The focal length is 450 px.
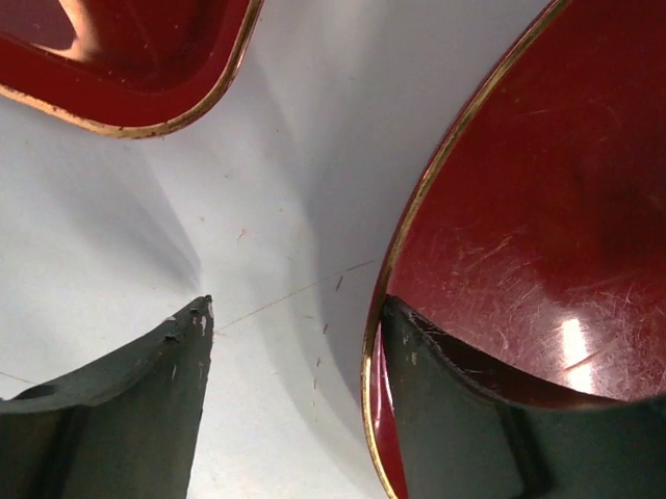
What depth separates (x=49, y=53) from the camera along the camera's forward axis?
0.115 m

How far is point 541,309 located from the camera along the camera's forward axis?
163mm

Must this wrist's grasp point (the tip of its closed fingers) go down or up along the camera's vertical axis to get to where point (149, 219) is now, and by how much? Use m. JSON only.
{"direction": "up", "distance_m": 0.029}

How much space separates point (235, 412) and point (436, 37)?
152 millimetres

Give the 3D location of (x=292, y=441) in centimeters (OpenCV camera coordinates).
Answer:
(-1.8, 8.2, 19.1)

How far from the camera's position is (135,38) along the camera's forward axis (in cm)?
11.6

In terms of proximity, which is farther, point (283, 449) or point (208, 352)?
point (283, 449)

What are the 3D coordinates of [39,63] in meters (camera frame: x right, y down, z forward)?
(-0.078, -0.049, 0.112)

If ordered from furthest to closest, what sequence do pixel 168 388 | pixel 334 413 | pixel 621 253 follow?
pixel 334 413 > pixel 621 253 > pixel 168 388

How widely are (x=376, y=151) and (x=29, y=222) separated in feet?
0.370

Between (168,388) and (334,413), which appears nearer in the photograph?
(168,388)

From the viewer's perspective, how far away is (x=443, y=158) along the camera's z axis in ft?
0.449

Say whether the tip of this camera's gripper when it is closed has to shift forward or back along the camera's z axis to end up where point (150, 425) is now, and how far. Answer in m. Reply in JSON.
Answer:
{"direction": "back", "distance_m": 0.067}

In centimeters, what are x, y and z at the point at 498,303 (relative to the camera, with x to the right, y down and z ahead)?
(5.7, 1.9, 16.0)

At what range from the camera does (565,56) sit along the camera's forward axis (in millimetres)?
126

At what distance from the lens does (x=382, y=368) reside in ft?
0.532

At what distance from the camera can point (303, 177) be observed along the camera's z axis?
0.138 m

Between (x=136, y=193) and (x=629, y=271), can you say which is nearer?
(x=136, y=193)

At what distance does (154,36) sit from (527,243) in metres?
0.129

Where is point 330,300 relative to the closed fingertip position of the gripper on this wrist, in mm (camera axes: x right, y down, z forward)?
(11, -1, 11)

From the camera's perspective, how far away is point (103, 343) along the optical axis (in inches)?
6.28

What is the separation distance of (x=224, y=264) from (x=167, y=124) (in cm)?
5.5

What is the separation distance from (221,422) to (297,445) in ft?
0.114

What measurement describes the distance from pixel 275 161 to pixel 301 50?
0.032m

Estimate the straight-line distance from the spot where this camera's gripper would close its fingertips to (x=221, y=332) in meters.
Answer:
0.033

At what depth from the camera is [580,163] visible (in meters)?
0.141

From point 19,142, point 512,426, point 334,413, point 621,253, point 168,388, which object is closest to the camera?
point 512,426
